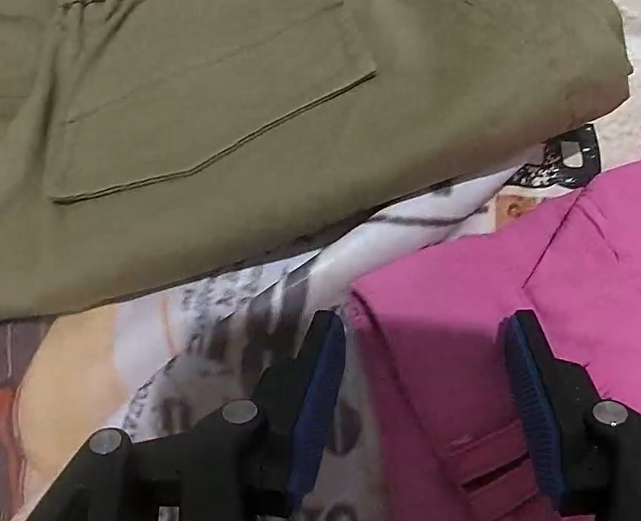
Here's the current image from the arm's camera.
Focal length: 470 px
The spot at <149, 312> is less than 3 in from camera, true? No
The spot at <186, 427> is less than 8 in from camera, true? Yes
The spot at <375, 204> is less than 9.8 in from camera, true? Yes
